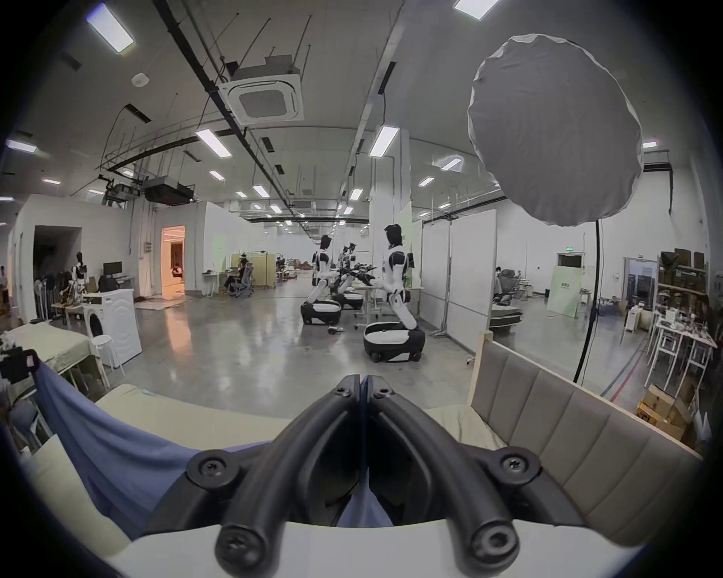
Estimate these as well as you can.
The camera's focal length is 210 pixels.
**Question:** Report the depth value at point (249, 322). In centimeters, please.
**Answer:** roughly 371.8 centimeters

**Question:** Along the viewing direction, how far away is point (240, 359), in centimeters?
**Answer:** roughly 223.9 centimeters

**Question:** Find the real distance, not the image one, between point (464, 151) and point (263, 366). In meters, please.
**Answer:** roughly 8.336 meters

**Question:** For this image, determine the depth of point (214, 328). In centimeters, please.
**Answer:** roughly 321.0 centimeters

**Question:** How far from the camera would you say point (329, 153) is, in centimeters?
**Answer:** roughly 654.7 centimeters

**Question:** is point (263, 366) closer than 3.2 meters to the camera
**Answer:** yes

